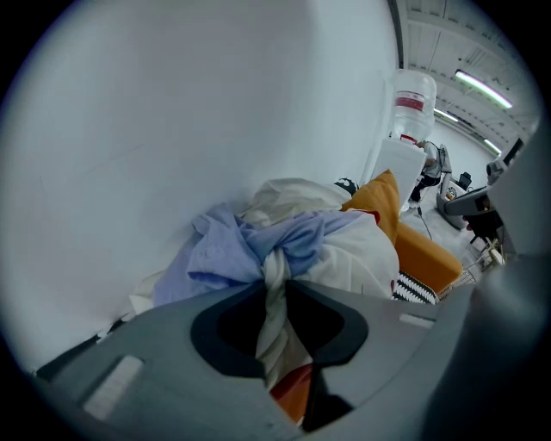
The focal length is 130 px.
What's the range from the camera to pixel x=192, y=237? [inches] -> About 5.3 inches
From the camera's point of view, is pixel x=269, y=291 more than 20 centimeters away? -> Nope
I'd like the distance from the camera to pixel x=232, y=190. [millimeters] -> About 139 millimeters
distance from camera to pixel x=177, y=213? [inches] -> About 4.2 inches
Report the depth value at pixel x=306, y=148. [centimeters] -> About 19.9 centimeters
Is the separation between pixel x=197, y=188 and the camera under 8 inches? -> Yep
